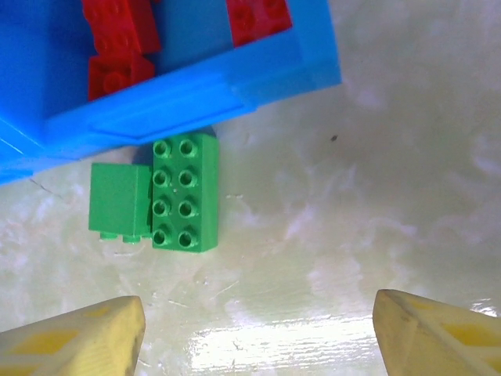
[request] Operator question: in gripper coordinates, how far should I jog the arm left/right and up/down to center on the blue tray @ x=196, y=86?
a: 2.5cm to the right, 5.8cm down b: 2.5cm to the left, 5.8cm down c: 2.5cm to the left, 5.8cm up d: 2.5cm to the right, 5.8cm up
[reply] c
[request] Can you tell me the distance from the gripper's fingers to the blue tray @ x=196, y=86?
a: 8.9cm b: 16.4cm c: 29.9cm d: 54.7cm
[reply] a
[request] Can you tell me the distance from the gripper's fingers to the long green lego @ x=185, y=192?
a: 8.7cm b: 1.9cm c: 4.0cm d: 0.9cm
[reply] a
